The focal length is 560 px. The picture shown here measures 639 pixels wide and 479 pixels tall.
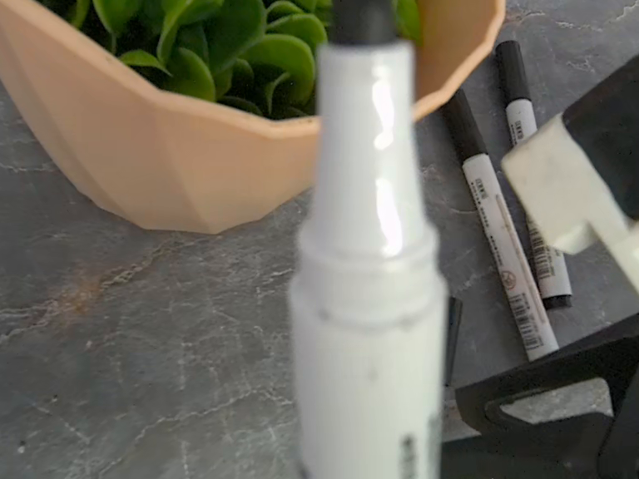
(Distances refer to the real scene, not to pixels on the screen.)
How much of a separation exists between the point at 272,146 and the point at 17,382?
0.131 meters

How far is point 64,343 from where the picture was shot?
197 mm

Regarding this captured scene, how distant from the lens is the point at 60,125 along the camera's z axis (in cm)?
12.9

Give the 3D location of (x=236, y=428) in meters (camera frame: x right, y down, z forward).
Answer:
(-0.029, 0.063, 0.210)

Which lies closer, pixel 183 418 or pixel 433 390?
pixel 433 390

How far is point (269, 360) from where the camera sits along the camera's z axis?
0.721ft

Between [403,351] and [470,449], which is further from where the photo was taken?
[470,449]

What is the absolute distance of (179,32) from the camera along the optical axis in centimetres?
12.6

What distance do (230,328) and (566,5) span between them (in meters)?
0.285

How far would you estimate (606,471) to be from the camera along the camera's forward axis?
12.7 cm

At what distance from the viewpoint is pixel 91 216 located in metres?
0.210

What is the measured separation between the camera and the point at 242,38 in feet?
0.413

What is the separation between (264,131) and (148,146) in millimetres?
29

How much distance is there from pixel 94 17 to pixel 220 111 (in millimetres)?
43

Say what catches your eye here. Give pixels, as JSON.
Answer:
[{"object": "pen", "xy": [366, 319]}]

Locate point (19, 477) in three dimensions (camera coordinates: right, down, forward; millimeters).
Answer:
(-92, 68, 184)

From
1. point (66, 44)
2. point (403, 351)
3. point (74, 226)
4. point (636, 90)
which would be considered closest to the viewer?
point (403, 351)

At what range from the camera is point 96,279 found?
0.205 m
